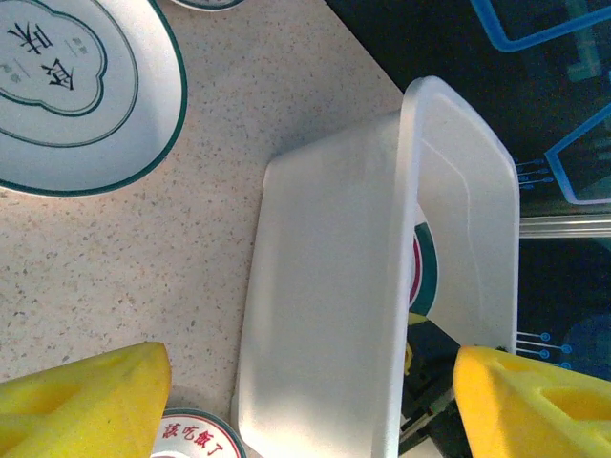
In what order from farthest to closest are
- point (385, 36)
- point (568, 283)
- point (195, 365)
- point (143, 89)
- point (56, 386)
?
point (568, 283) > point (385, 36) > point (195, 365) > point (143, 89) > point (56, 386)

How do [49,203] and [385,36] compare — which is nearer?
[49,203]

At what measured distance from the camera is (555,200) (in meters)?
0.791

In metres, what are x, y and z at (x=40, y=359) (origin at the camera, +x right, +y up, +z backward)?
(-0.172, -0.085, -0.239)

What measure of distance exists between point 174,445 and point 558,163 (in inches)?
29.03

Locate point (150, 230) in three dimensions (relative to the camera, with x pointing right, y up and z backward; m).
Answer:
(-0.123, -0.002, -0.293)

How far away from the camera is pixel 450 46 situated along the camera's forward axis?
0.485m

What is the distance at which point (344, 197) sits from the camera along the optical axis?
279mm

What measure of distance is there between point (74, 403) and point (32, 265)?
0.221m

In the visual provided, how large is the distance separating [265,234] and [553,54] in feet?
1.412

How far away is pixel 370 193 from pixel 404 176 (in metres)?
0.031

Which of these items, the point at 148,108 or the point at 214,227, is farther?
the point at 214,227

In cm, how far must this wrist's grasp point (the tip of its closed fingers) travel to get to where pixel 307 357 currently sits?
19.2

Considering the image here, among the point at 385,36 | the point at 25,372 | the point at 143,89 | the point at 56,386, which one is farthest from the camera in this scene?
the point at 385,36

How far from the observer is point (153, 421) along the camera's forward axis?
0.282 ft

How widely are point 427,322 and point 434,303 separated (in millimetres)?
107

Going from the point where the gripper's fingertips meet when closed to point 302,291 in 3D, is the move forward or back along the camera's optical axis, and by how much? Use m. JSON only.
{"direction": "forward", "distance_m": 0.202}

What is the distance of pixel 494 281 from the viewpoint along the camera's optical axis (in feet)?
1.259

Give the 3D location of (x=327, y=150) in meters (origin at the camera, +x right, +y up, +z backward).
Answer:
(0.018, 0.064, -0.305)

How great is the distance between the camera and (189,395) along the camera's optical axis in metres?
0.312

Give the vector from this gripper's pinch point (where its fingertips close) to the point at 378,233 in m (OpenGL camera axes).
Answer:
(0.046, 0.031, -0.149)

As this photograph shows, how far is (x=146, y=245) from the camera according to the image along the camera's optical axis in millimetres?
291

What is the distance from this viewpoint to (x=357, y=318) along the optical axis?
0.243 metres

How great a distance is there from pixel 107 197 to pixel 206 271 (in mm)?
101

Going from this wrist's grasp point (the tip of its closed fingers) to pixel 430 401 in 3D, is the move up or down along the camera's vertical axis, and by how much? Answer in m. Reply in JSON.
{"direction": "down", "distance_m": 0.095}

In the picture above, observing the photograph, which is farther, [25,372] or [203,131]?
[203,131]

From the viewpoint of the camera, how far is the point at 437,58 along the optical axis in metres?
0.507
